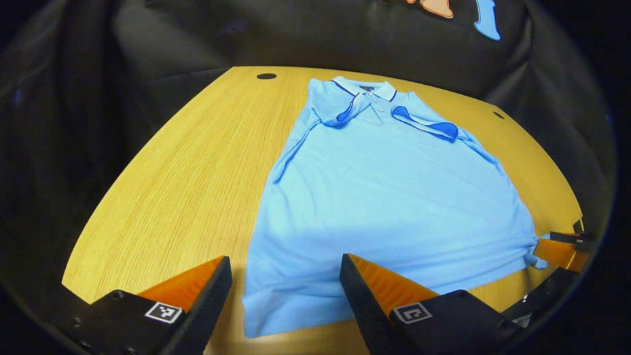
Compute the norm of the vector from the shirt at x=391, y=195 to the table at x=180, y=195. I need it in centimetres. approx 22.9 centimetres
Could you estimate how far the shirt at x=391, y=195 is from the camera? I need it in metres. 0.232 metres, roughly.
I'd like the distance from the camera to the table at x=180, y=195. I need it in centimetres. It's roughly 19.7 centimetres from the lens.
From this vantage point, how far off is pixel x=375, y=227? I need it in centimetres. Looks like 19.8 centimetres.
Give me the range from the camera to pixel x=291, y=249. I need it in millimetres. I'd estimate 172 millimetres.
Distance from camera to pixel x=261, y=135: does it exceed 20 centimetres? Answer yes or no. Yes
